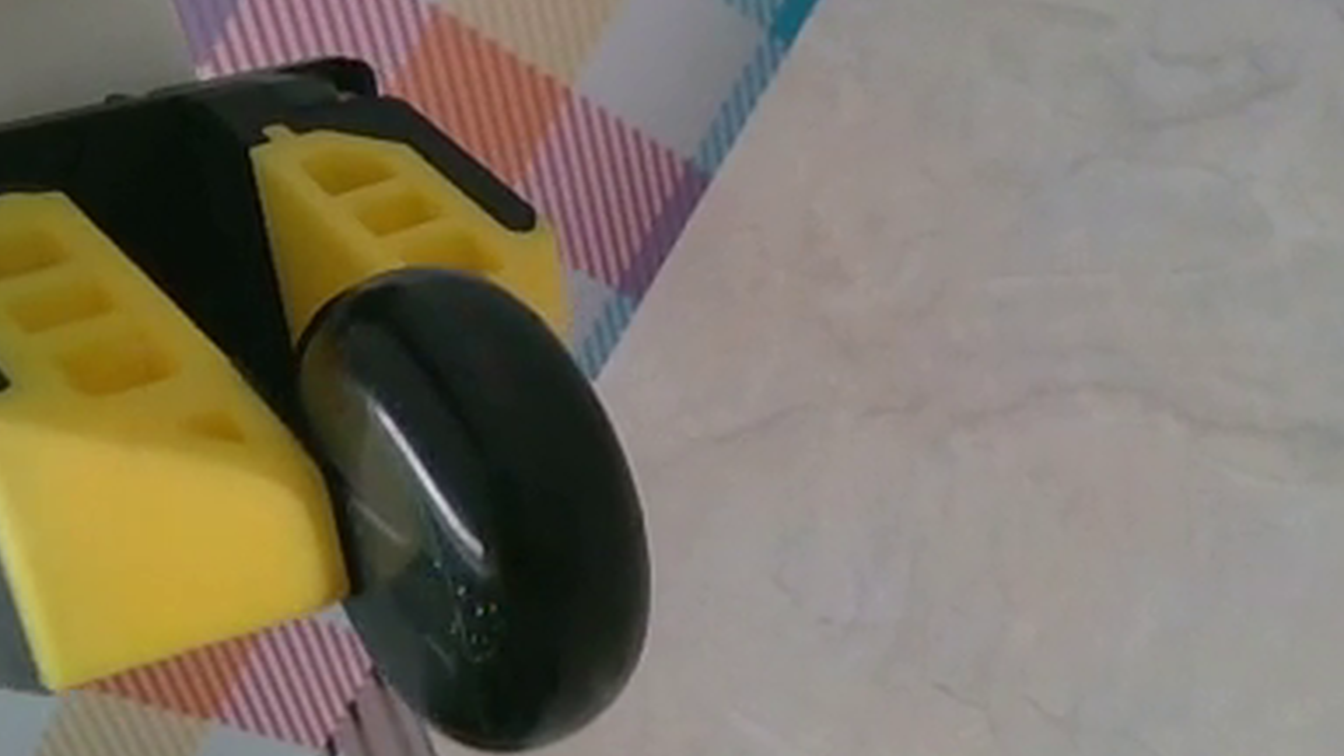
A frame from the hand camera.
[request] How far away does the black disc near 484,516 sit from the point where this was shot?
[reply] 0.117 m
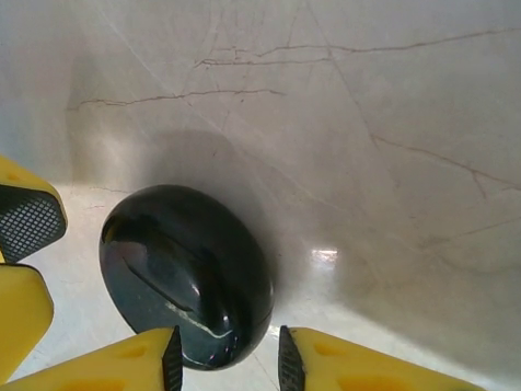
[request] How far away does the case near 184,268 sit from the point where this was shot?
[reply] 0.093 m
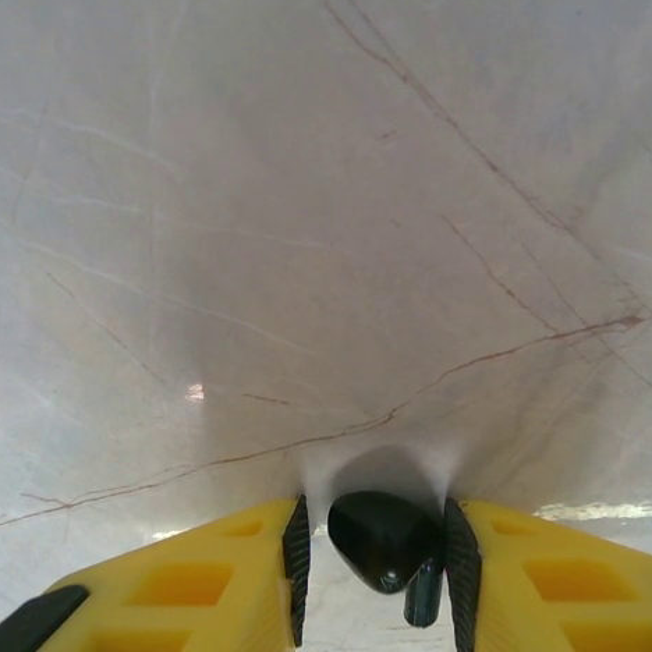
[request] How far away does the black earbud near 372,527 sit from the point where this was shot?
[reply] 0.085 m
